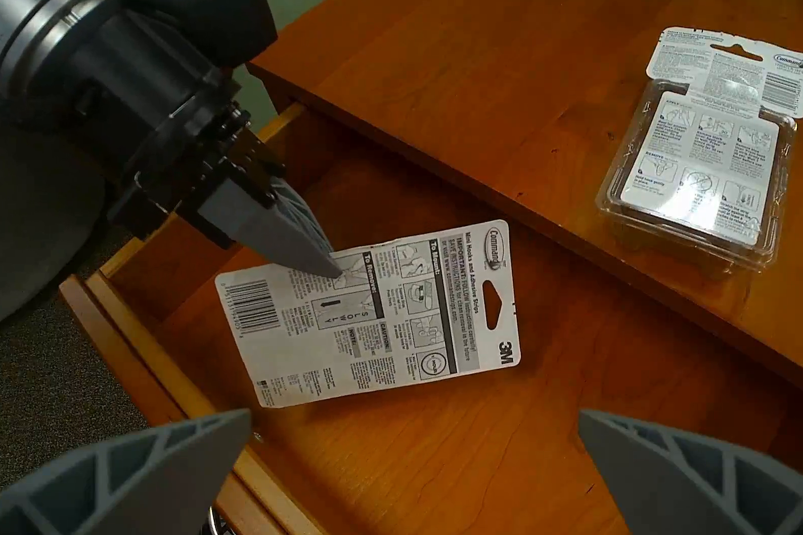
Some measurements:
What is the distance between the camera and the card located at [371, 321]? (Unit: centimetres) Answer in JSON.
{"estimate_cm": 29.3}
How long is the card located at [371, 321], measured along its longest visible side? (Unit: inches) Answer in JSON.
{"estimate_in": 6.7}
